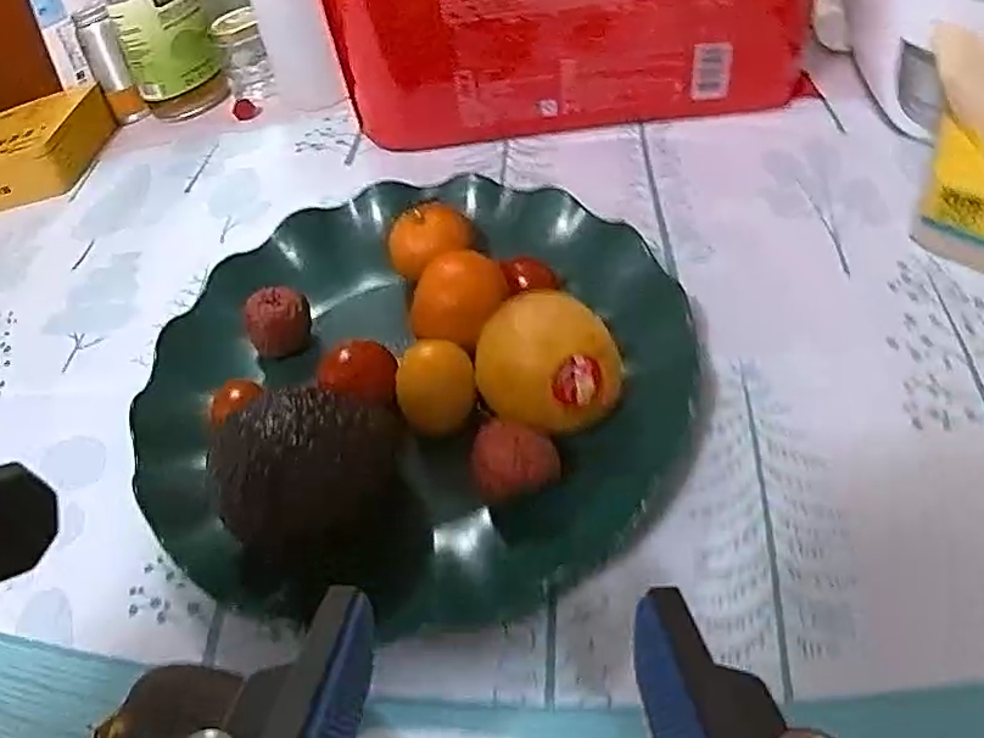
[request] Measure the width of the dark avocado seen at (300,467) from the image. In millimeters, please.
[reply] 70
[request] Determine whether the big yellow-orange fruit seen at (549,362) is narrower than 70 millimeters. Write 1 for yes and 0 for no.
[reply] 1
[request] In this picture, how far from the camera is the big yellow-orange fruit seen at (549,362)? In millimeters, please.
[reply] 261
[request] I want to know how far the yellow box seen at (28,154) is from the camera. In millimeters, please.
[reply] 459
